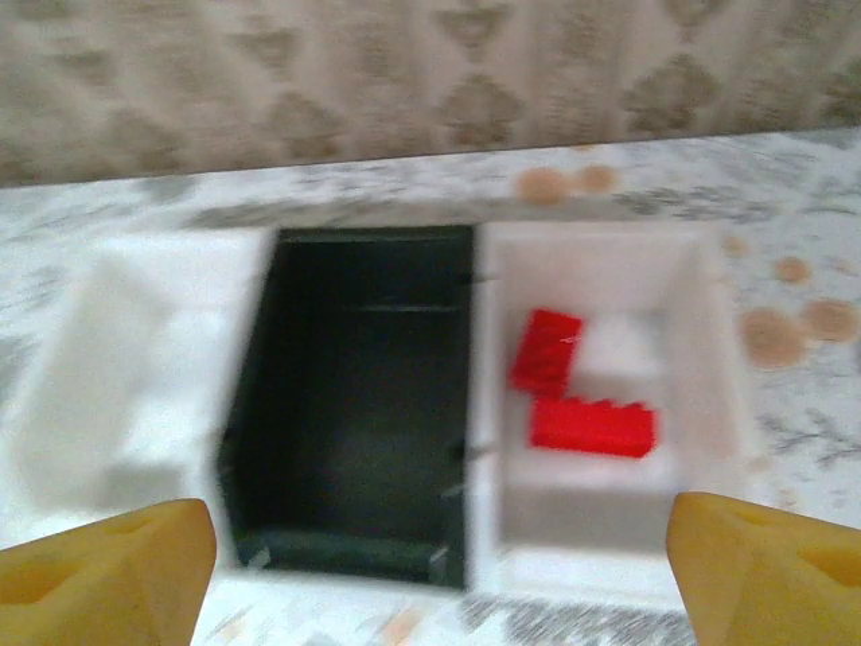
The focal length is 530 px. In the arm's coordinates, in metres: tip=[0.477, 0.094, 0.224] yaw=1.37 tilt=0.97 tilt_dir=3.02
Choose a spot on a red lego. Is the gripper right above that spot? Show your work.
Red lego: pixel (540, 373)
Spot straight below the gripper: (488, 587)
Offset right in the image ≈ 0.037 m
Offset up in the image ≈ 0.109 m
Image right, in the arm's axes = (cos(yaw), sin(yaw)) = (cos(1.37), sin(1.37)) = (0.199, 0.980)
Image up, in the arm's axes = (-sin(yaw), cos(yaw)) = (-0.980, 0.199)
Move = offset right · image right + offset up · image up = 0.037 · (0.199, 0.980) + 0.109 · (-0.980, 0.199) = (-0.099, 0.058) m
New position = tip + move = (0.477, 0.094) + (-0.099, 0.058) = (0.378, 0.152) m
Distance to move = √((-0.099)² + 0.058²) = 0.115 m
Lined up (within 0.02 m)? 0.115 ≥ 0.02, so no
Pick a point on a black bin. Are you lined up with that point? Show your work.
Black bin: pixel (342, 451)
Spot straight below the gripper: (488, 587)
Offset right in the image ≈ -0.082 m
Offset up in the image ≈ 0.077 m
Image right, in the arm's axes = (cos(yaw), sin(yaw)) = (cos(1.37), sin(1.37)) = (0.199, 0.980)
Image up, in the arm's axes = (-sin(yaw), cos(yaw)) = (-0.980, 0.199)
Move = offset right · image right + offset up · image up = -0.082 · (0.199, 0.980) + 0.077 · (-0.980, 0.199) = (-0.092, -0.065) m
New position = tip + move = (0.477, 0.094) + (-0.092, -0.065) = (0.385, 0.029) m
Distance to move = √((-0.092)² + (-0.065)²) = 0.113 m
Lined up (within 0.02 m)? 0.113 ≥ 0.02, so no
